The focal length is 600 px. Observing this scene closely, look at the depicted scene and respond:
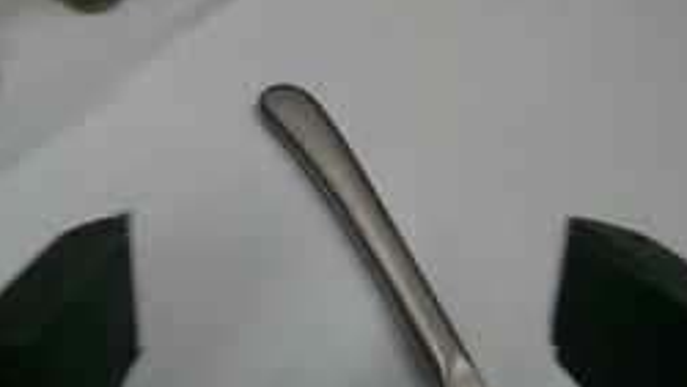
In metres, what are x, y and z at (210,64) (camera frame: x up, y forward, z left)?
(0.046, 0.210, 0.047)

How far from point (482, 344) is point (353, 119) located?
0.085 metres

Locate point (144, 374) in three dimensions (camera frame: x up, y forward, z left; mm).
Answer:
(-44, 139, 48)

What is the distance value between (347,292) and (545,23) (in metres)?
0.156

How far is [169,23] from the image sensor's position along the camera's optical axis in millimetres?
220

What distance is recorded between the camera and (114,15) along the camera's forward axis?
0.219m

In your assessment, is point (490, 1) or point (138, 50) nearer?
point (138, 50)

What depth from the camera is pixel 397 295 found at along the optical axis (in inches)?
6.37

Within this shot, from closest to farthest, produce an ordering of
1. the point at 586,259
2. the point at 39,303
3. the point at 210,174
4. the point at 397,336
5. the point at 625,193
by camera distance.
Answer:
1. the point at 39,303
2. the point at 586,259
3. the point at 397,336
4. the point at 210,174
5. the point at 625,193

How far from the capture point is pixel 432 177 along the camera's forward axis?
19.2cm

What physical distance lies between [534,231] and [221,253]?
0.307 ft

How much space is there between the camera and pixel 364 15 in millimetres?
240

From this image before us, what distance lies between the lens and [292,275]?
16.2cm

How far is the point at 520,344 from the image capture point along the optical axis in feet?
0.523

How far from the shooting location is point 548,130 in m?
0.214

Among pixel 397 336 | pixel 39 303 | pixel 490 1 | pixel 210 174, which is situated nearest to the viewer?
pixel 39 303

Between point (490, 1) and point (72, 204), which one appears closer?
point (72, 204)

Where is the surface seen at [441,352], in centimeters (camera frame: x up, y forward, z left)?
(-4.0, 15.2, -2.4)

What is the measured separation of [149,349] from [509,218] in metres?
0.112

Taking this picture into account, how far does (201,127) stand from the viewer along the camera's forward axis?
19.1 centimetres

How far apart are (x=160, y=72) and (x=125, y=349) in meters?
0.138

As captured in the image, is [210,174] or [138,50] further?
[138,50]

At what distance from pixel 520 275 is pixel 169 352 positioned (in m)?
0.099
